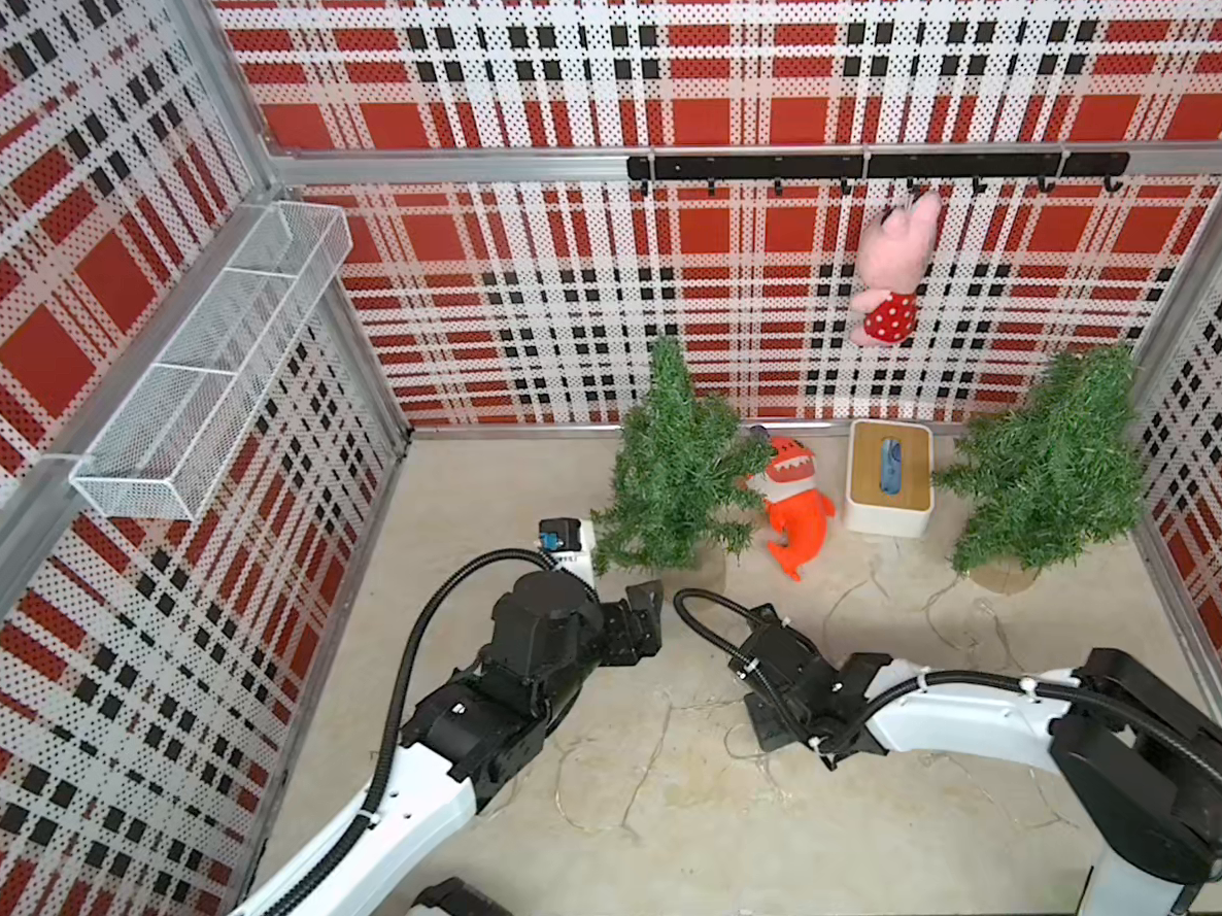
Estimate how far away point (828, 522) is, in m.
1.090
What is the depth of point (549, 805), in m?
0.847
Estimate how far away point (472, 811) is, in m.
0.539
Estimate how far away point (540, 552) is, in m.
0.656
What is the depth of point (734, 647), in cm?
70.2
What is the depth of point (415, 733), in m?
0.536
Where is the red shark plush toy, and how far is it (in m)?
(802, 513), 1.077 m
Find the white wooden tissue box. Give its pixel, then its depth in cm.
(890, 488), 108.0 cm
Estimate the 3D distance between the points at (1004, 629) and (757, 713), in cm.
38.8
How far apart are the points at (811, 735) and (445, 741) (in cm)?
30.4
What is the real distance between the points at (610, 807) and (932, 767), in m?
0.375
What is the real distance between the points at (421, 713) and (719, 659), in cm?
47.8
